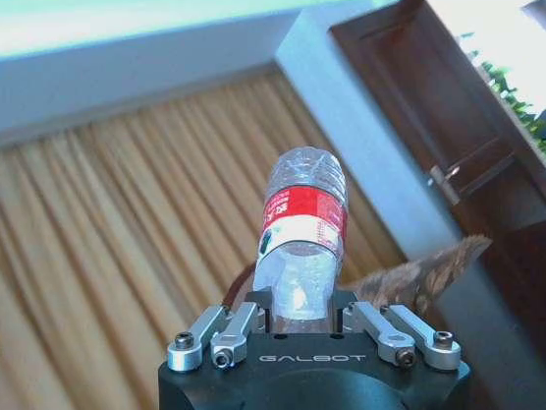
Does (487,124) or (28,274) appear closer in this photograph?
(28,274)

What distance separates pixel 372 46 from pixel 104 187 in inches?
71.22

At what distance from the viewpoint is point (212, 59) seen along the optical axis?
241.9 cm

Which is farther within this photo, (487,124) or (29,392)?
(487,124)

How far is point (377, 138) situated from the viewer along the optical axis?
7.779 feet

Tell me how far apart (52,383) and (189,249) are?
3.188 ft

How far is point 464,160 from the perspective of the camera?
7.335ft

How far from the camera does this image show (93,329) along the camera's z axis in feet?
6.651

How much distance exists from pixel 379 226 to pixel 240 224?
3.855 feet

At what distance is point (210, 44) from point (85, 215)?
1214 mm

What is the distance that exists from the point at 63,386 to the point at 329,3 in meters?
2.698

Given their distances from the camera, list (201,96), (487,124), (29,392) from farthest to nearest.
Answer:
1. (201,96)
2. (487,124)
3. (29,392)

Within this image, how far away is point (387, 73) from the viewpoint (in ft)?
7.509

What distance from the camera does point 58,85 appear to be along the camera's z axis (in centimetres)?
186.7

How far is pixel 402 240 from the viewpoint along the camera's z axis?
2535mm

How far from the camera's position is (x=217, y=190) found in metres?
2.665

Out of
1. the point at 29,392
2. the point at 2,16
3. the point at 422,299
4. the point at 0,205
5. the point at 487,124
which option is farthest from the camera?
the point at 487,124

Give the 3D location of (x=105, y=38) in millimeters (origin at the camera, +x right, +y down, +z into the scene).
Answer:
(-749, -743, 1745)

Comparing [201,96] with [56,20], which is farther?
[201,96]

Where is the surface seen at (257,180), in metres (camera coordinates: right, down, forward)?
(-0.110, -0.179, 2.827)

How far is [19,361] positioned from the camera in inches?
72.55

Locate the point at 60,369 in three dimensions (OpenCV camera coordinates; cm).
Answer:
(-104.6, 80.8, 189.9)

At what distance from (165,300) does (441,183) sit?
1688mm
